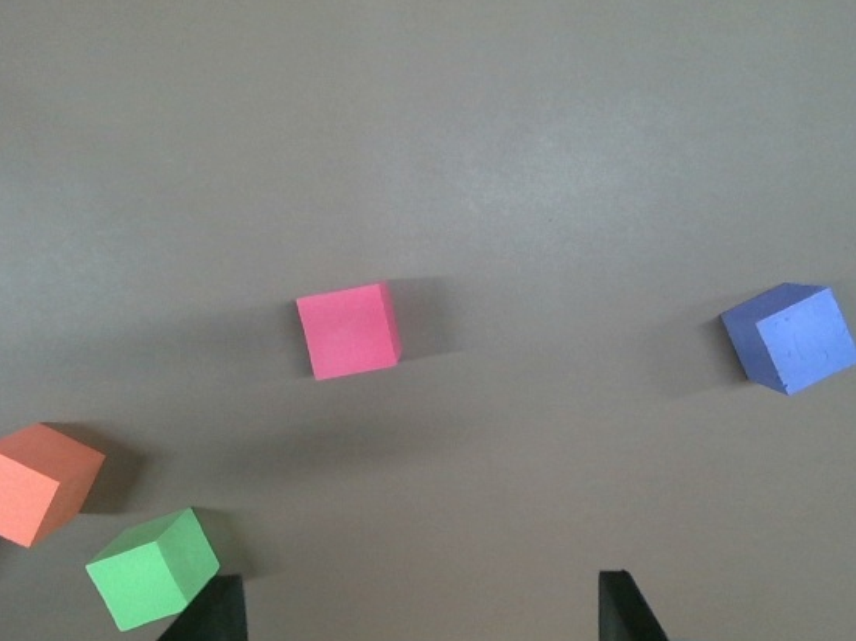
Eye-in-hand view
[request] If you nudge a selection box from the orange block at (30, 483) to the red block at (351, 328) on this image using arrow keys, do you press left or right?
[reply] right
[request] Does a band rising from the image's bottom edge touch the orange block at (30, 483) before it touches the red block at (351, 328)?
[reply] yes
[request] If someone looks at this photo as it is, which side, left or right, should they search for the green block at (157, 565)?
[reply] left
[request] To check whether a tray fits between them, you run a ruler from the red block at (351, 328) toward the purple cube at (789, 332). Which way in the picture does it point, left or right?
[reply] right
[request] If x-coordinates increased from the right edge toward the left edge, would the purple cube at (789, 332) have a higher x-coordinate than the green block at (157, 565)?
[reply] no
